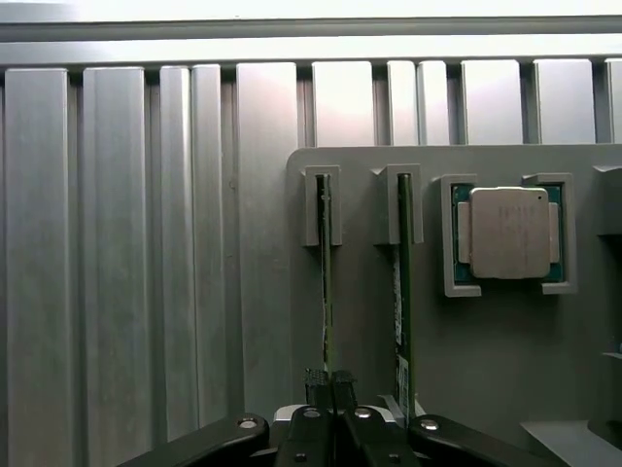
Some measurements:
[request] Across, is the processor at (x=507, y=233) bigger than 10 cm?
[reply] No.
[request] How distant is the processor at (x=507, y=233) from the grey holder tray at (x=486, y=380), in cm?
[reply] 7.5 cm
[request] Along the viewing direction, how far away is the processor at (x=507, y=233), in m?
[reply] Looks like 0.177 m.
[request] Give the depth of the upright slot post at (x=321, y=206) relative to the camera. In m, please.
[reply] About 0.167 m.
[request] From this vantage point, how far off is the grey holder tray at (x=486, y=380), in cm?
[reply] Roughly 18.9 cm.
